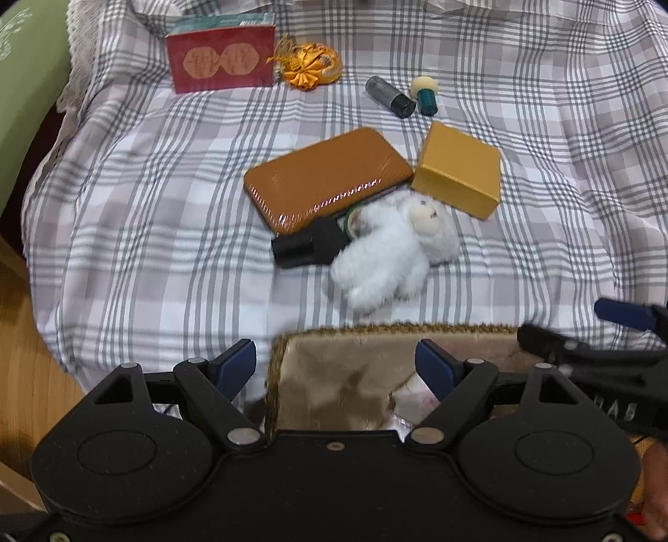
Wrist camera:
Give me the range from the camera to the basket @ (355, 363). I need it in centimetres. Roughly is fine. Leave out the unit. 23
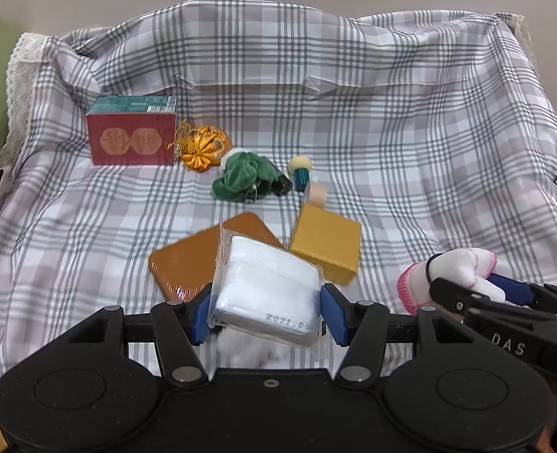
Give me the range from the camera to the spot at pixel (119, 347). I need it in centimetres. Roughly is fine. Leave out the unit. 7
